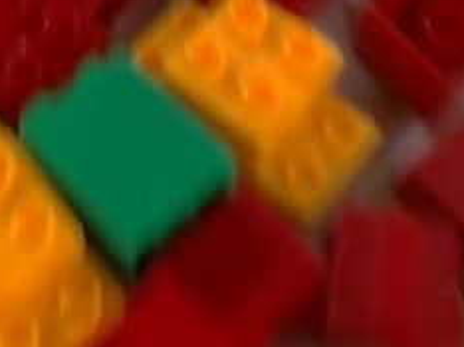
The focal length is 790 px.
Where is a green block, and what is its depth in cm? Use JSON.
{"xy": [127, 159], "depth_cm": 16.1}
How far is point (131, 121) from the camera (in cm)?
16.5
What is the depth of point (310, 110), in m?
0.179
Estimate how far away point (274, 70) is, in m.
0.171
